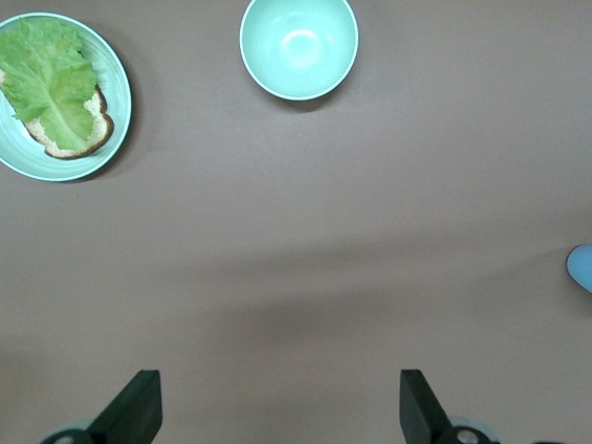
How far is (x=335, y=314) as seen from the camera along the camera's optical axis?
22.04 inches

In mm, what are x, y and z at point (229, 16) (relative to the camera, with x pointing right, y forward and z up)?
(-83, 510, 258)

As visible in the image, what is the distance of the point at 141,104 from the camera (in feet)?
1.730

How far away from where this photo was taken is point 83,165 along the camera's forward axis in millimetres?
527

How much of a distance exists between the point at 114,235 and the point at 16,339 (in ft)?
0.690

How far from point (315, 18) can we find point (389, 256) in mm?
316

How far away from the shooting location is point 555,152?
0.524 m

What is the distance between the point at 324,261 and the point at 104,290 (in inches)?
11.99

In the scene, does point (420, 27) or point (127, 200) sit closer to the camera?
point (420, 27)

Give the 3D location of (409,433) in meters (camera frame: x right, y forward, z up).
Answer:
(0.038, 0.134, -0.071)

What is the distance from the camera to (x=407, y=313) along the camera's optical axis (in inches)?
21.96

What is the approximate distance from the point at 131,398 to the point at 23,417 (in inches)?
24.29

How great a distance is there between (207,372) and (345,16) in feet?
1.633

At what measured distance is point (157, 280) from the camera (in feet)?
1.831

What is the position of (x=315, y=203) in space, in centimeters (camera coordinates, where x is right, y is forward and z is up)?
(2.7, 54.0, 2.4)

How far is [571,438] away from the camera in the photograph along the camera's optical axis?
1.900ft

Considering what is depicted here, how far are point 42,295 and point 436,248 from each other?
1.786 ft

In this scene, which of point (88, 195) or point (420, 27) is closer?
point (420, 27)

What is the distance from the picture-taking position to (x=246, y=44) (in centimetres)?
47.7

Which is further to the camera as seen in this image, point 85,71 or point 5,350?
point 5,350

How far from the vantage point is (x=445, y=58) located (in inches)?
20.14
